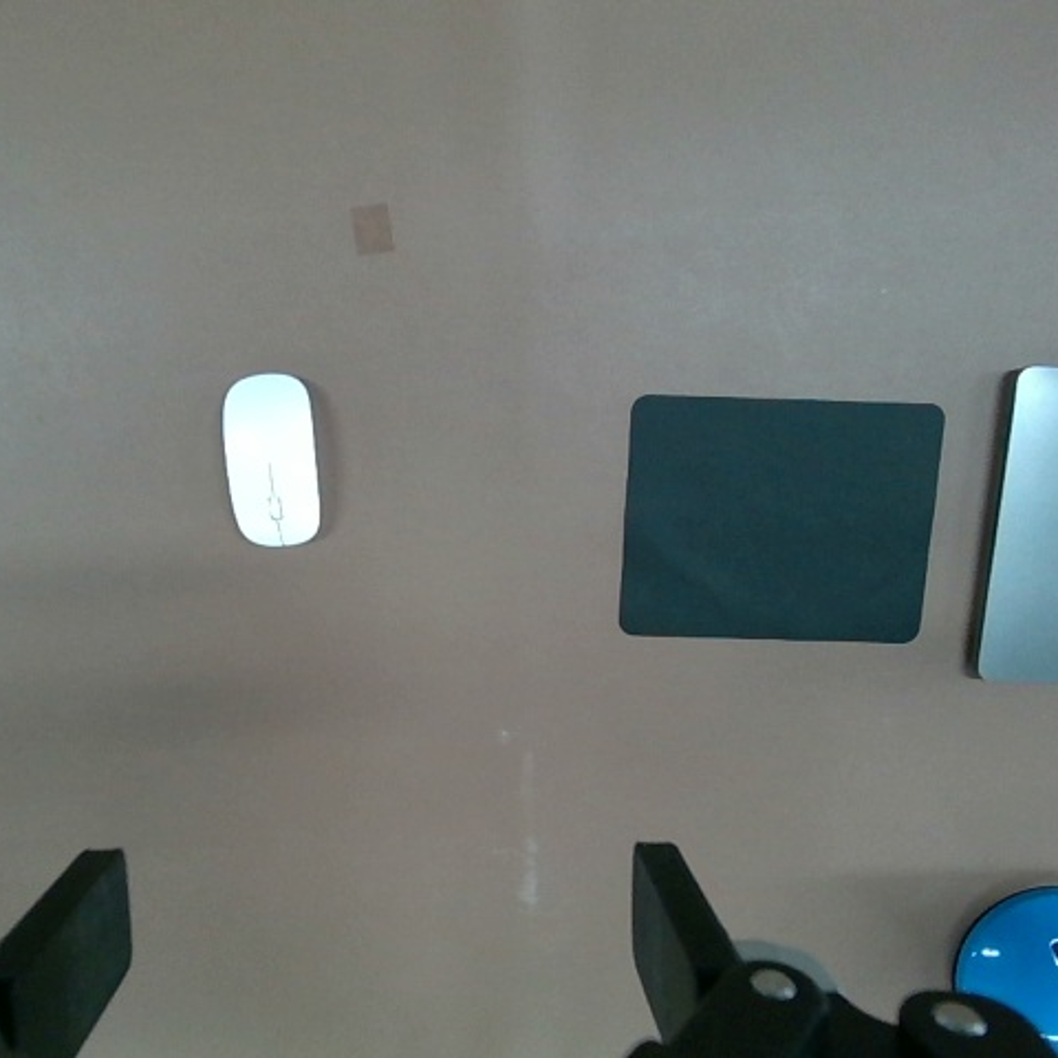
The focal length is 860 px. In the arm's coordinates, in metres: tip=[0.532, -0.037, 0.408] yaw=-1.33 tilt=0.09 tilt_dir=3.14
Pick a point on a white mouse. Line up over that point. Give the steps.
White mouse: pixel (267, 419)
Where the gripper would land: (437, 523)
Gap right in the image ≈ -0.108 m
Gap up in the image ≈ 0.071 m
Image right, in the arm's axes = (cos(yaw), sin(yaw)) = (cos(-1.33), sin(-1.33)) = (0.238, -0.971)
Image up, in the arm's axes = (-sin(yaw), cos(yaw)) = (0.971, 0.238)
Move = gap right · image right + gap up · image up = -0.108 · (0.238, -0.971) + 0.071 · (0.971, 0.238) = (0.043, 0.122) m
Goal = tip + move = (0.532, -0.037) + (0.043, 0.122) = (0.575, 0.085) m
Distance to move = √(0.043² + 0.122²) = 0.129 m
Lined up to begin with (within 0.02 m)? 0.129 ≥ 0.02, so no
